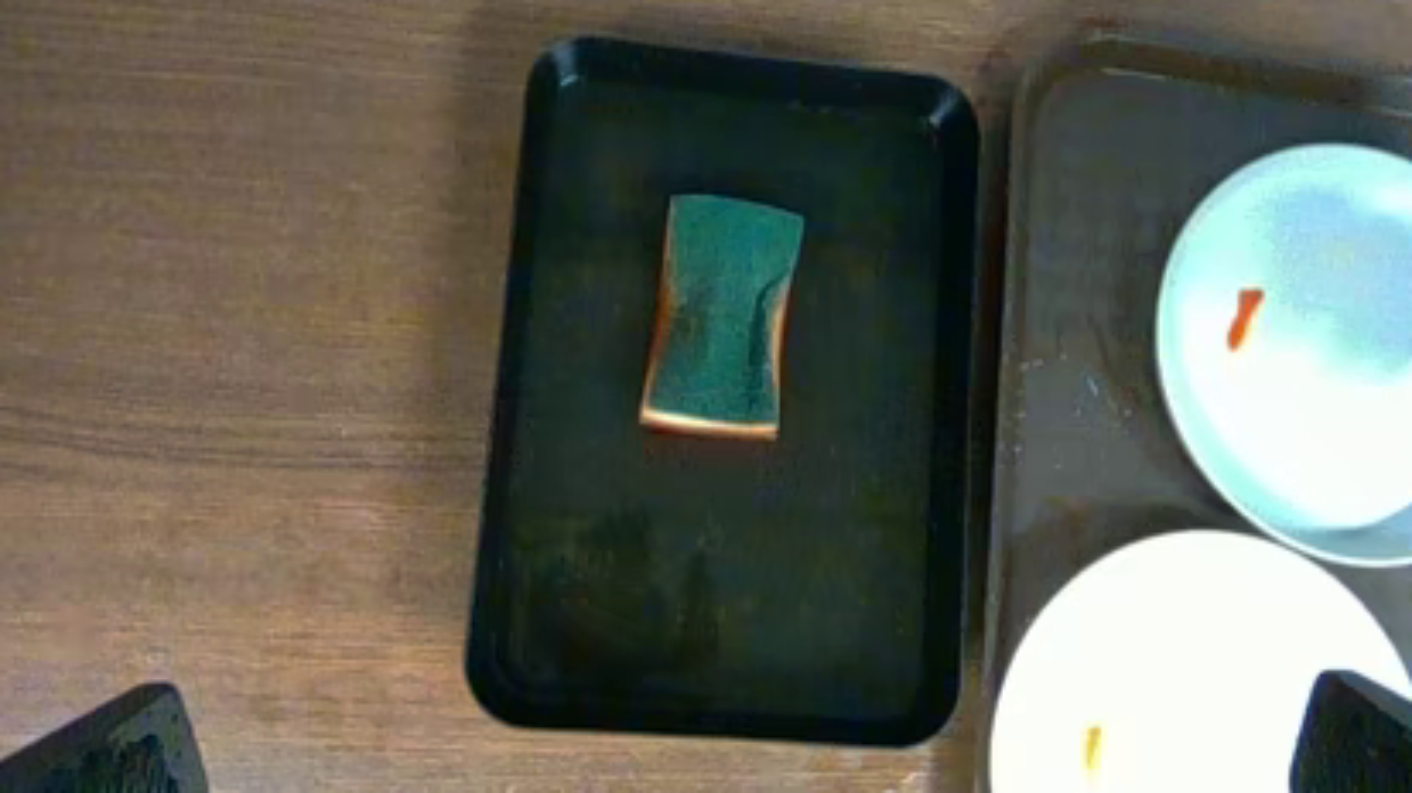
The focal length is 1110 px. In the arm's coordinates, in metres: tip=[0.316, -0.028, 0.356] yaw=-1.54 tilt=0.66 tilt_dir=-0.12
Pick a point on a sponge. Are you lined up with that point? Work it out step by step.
Sponge: at (733, 237)
Spot straight below the gripper: (650, 600)
Offset right in the image ≈ 0.030 m
Offset up in the image ≈ 0.147 m
Image right, in the arm's axes = (cos(yaw), sin(yaw)) = (cos(-1.54), sin(-1.54)) = (0.031, -1.000)
Image up, in the arm's axes = (-sin(yaw), cos(yaw)) = (1.000, 0.031)
Move = offset right · image right + offset up · image up = 0.030 · (0.031, -1.000) + 0.147 · (1.000, 0.031) = (0.148, -0.025) m
New position = tip + move = (0.316, -0.028) + (0.148, -0.025) = (0.464, -0.053) m
Length of the move = √(0.148² + (-0.025)²) = 0.150 m
Lined up (within 0.02 m)? 0.150 ≥ 0.02, so no
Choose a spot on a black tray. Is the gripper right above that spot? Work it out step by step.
Black tray: at (719, 596)
Spot straight below the gripper: (650, 600)
Offset right in the image ≈ 0.028 m
Offset up in the image ≈ 0.002 m
Image right, in the arm's axes = (cos(yaw), sin(yaw)) = (cos(-1.54), sin(-1.54)) = (0.031, -1.000)
Image up, in the arm's axes = (-sin(yaw), cos(yaw)) = (1.000, 0.031)
Move = offset right · image right + offset up · image up = 0.028 · (0.031, -1.000) + 0.002 · (1.000, 0.031) = (0.003, -0.028) m
New position = tip + move = (0.316, -0.028) + (0.003, -0.028) = (0.319, -0.056) m
Length of the move = √(0.003² + (-0.028)²) = 0.028 m
Lined up (within 0.02 m)? 0.028 ≥ 0.02, so no
